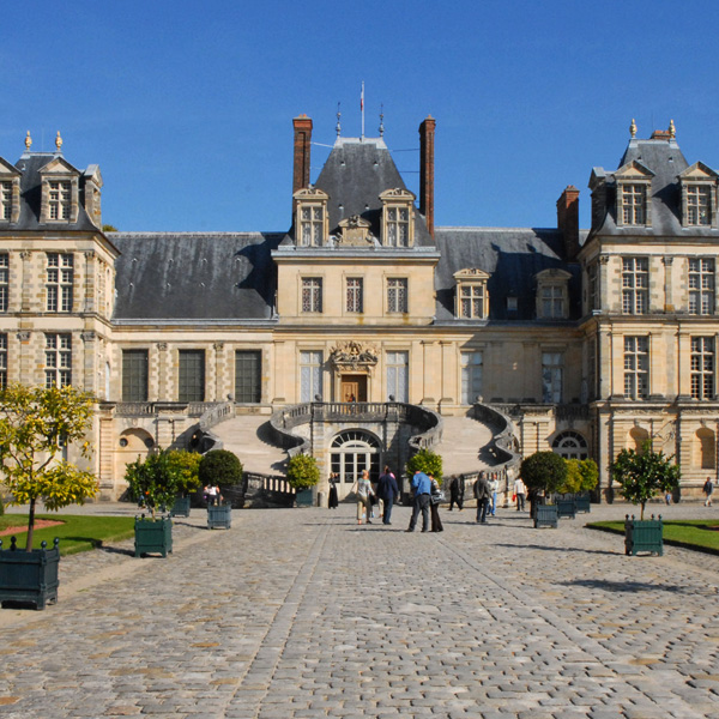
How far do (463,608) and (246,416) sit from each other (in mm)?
33273

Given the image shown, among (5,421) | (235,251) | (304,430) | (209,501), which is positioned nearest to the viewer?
(5,421)

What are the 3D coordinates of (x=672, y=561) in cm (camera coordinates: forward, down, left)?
(1808, 346, -537)

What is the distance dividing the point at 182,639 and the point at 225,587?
383 centimetres

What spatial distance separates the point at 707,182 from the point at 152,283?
81.2 feet

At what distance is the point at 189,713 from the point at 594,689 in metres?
3.08

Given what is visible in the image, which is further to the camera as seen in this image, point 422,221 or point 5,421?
point 422,221

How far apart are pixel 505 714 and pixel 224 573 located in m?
9.04

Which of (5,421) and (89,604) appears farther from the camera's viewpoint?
(5,421)

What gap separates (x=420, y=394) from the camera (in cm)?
4681

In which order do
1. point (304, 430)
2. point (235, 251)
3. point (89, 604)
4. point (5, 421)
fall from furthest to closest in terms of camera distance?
point (235, 251)
point (304, 430)
point (5, 421)
point (89, 604)

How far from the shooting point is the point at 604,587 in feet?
46.7

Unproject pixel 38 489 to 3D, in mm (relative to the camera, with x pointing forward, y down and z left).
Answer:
(15719, 1939, 4780)

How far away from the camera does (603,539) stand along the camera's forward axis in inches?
893

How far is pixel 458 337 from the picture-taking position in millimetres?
47031

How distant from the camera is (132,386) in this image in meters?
46.7

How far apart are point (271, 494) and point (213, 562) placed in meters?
18.2

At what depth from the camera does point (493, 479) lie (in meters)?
34.2

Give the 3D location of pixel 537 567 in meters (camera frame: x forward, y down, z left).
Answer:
(16.66, 3.28, -2.81)

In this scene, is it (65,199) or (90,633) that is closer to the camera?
(90,633)

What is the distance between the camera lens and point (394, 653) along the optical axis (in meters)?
9.55

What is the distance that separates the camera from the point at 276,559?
704 inches

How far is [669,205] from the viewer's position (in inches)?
1761
